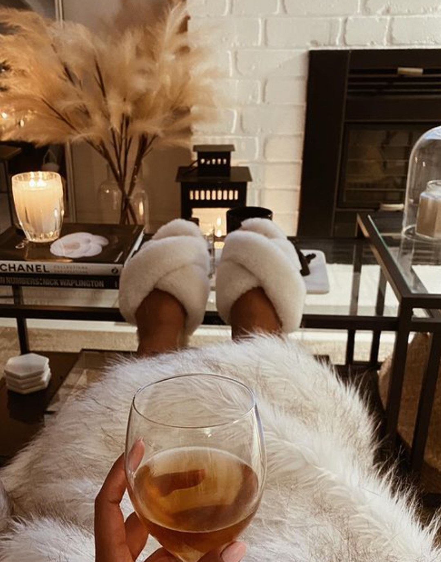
1. Okay, and how long is the glass candle holder at pixel column 38, row 204? Use meters. No need to be exact. Reply in plain English.
0.1 meters end to end.
2. For a two-finger grasp, how wide is the sheepskin slipper at pixel column 170, row 271? Use meters. No need to be exact. Reply in plain English.
About 0.1 meters, judging by the image.
3. Judging from the image, how far is the black metal lantern at pixel column 212, row 180 from the sheepskin slipper at pixel column 170, row 271? Use meters. No need to be exact. Reply in plain English.
Approximately 0.5 meters.
